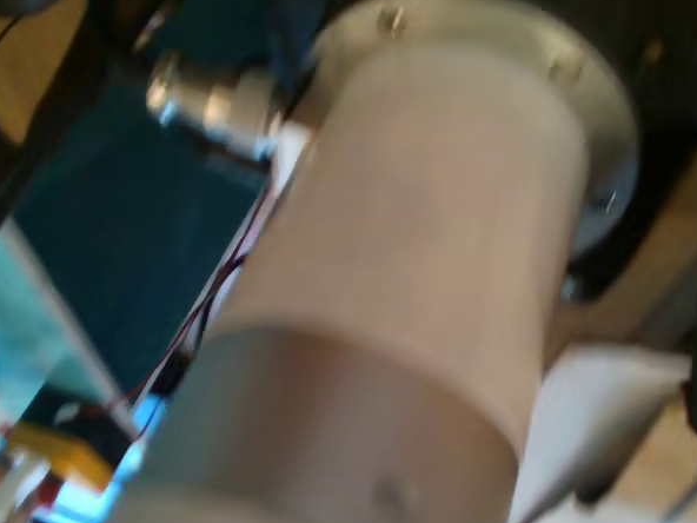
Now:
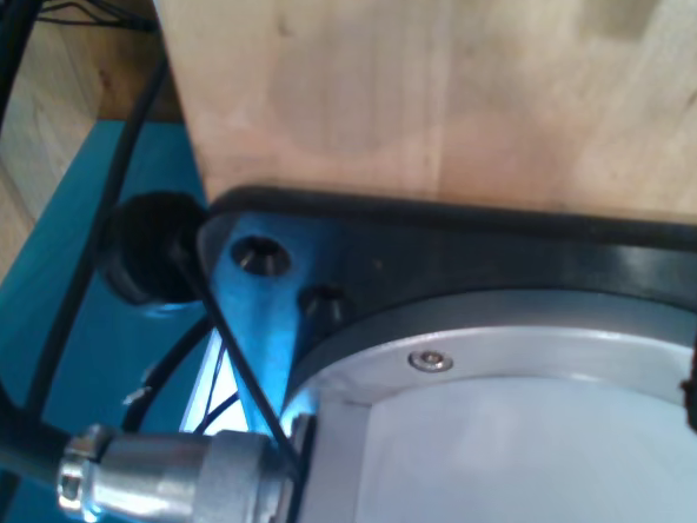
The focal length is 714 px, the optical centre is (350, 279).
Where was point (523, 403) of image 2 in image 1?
[436, 67]
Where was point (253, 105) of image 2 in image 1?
out of view
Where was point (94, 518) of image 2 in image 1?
[167, 120]
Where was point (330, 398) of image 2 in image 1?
[324, 72]
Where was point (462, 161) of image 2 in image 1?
out of view
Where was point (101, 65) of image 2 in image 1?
out of view
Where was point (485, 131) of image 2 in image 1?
out of view
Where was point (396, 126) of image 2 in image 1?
out of view
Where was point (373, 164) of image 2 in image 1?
out of view
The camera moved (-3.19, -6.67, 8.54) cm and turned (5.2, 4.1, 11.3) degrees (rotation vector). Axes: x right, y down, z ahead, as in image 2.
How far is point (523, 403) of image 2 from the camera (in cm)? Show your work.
Match in image 1: (436, 67)
Lens distortion: small
Without the rotation = (436, 67) rotated by (-5.2, -4.1, -11.3) degrees = (348, 129)
Disparity in y = 129 - 403 = -274 px
Pixels from centre = 129 - 279 = -150 px
Depth = (focal length * move down - pixels from centre * move ahead) / disparity = (714 * (-6.67) - (-150) * 8.54) / (-274) = (-4762.38 - (-1281)) / (-274) = -3481.38 / (-274) = 12.7 cm
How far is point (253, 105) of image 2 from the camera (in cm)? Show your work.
Match in image 1: out of view, so can't triangulate
Depth by eye ~ 10.9 cm
